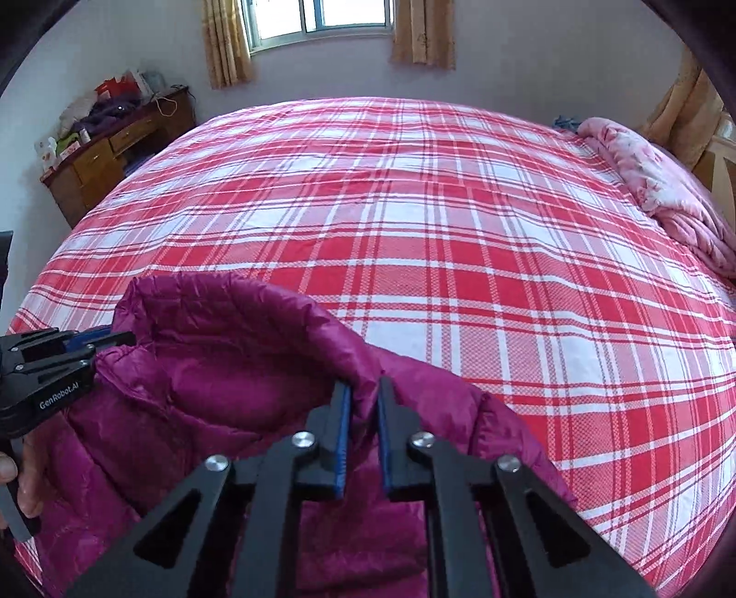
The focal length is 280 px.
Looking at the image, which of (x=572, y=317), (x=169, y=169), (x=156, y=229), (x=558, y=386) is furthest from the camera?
(x=169, y=169)

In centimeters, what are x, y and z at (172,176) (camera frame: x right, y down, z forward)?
(-42.8, -31.5, 48.6)

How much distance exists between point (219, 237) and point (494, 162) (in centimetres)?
46.3

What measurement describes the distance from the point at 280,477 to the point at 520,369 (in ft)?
0.636

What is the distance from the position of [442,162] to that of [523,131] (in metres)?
0.463

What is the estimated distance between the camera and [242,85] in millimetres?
1400

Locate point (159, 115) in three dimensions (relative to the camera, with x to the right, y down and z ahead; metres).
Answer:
(-1.450, -1.441, 1.258)

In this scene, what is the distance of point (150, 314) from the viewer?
0.152 m

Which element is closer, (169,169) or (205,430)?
(205,430)

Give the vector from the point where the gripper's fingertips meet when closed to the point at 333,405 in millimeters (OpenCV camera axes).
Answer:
(-11, -4, -31)

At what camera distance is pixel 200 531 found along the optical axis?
0.040 metres

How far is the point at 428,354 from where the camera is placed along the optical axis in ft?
0.665

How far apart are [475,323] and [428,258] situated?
0.080 meters

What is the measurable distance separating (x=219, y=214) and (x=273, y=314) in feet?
0.963

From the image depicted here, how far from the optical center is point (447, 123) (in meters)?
0.562

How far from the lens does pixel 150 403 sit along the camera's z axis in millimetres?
116

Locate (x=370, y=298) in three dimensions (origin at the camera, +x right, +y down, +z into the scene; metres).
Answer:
(0.009, -0.013, 0.235)

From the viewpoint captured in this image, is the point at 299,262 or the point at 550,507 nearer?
the point at 550,507

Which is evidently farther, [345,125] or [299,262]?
[345,125]

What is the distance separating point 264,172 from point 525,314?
432mm

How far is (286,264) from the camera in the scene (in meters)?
0.268

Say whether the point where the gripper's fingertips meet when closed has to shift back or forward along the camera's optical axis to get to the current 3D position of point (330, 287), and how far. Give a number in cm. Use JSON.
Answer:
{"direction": "forward", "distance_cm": 11.7}

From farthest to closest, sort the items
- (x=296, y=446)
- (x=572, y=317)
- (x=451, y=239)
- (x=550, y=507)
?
(x=451, y=239) → (x=572, y=317) → (x=296, y=446) → (x=550, y=507)

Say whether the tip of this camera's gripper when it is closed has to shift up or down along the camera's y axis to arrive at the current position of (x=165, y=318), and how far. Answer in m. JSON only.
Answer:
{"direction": "up", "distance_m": 0.034}

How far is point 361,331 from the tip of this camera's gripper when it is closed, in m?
0.090

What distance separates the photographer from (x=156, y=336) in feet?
0.513

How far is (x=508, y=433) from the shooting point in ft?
0.418
